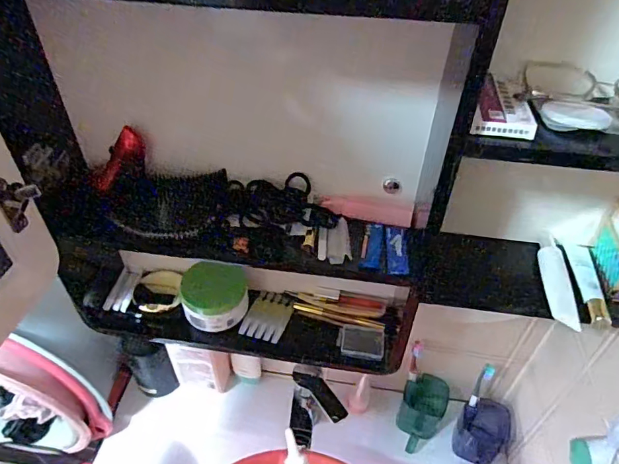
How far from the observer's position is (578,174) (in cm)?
53.2

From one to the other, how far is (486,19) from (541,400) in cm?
60.4

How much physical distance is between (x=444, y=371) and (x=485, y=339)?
0.095 meters

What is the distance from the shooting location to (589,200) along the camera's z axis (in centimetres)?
53.2

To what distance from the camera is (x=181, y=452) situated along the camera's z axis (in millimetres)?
840

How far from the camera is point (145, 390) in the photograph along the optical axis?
0.861 metres

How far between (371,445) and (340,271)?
53.6 cm

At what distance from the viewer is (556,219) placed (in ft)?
1.789

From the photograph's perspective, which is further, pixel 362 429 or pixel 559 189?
pixel 362 429

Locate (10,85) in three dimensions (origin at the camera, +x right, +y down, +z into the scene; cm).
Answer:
(-29.7, -14.5, 44.7)

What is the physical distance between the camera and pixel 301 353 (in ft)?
2.069

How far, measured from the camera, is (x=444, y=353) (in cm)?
81.4

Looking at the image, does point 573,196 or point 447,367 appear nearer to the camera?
point 573,196

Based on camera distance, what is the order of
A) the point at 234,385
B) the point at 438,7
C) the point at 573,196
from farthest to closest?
the point at 234,385, the point at 573,196, the point at 438,7

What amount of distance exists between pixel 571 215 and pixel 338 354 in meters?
0.346

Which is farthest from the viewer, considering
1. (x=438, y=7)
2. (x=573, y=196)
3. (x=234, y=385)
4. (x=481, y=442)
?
(x=234, y=385)

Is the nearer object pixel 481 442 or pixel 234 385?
pixel 481 442

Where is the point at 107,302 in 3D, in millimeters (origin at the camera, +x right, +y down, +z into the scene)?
(-308, 108, 688)

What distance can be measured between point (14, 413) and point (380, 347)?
0.686 meters

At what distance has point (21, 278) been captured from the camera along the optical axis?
0.494m

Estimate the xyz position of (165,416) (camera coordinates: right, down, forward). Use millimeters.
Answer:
(-276, 353, 859)

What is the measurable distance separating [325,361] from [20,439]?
0.646 metres

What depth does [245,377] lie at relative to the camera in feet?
2.866
